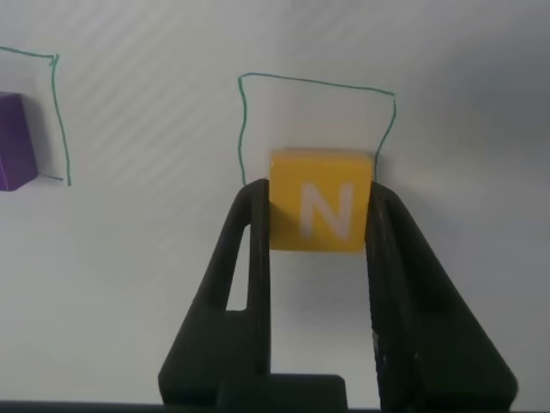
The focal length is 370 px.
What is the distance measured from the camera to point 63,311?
0.165m

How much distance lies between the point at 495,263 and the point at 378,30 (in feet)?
0.321

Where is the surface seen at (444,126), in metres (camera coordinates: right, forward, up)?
(0.055, 0.120, 0.026)

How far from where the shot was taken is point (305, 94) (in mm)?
119

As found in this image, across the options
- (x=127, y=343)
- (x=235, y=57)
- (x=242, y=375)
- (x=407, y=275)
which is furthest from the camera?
(x=127, y=343)

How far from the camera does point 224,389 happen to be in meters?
0.063

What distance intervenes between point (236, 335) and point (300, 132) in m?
0.072

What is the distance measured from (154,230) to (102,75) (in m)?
0.057

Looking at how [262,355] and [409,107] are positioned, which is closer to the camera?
[262,355]

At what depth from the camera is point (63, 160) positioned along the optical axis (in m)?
0.133

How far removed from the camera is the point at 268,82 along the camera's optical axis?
0.118 metres

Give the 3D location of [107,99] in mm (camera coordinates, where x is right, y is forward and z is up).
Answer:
(-55, 123, 35)

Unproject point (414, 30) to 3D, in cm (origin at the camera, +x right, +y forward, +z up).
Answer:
(4.1, 10.9, 5.2)

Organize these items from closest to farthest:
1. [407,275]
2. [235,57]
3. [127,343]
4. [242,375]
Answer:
[242,375] < [407,275] < [235,57] < [127,343]

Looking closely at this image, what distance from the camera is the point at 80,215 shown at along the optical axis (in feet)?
0.469

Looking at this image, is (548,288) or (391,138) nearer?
(391,138)

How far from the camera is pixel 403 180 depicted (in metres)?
0.129

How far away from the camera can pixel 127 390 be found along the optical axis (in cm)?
18.5

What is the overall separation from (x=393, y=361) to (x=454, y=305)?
0.060 feet

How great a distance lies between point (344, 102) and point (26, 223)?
0.419 ft

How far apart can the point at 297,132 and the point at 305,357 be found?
0.340 feet

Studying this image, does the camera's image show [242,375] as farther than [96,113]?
No

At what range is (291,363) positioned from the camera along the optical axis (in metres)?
0.170
